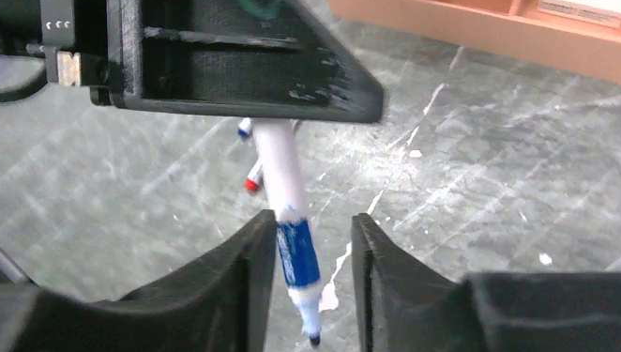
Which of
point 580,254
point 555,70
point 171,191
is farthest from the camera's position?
point 171,191

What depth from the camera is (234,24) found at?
0.14 meters

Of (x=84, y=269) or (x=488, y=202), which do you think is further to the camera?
(x=84, y=269)

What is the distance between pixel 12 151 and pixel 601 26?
1.867 ft

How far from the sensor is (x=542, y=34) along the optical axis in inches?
10.60

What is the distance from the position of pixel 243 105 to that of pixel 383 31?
256mm

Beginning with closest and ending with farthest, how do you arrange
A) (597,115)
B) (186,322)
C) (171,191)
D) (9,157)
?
(186,322), (597,115), (171,191), (9,157)

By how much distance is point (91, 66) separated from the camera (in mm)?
123

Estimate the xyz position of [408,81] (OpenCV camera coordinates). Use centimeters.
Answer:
(8.0, -7.7, 32.9)

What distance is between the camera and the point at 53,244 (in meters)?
0.39

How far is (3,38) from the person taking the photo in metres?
0.15

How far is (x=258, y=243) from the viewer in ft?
0.40

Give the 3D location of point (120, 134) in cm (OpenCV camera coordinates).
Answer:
(-19.0, -4.2, 41.7)

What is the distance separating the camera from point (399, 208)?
29.3 cm

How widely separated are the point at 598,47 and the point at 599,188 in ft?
0.30

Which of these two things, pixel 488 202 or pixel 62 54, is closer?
pixel 62 54

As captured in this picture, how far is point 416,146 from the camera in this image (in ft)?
1.00

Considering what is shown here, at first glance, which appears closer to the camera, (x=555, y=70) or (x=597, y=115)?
(x=597, y=115)

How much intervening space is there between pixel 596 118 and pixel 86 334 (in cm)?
32.0

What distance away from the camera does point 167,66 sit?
13.6 centimetres

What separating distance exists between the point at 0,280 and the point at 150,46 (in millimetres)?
377

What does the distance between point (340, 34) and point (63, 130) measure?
0.32 m

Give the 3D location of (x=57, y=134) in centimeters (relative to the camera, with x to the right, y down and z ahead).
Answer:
(-27.3, -4.5, 45.0)
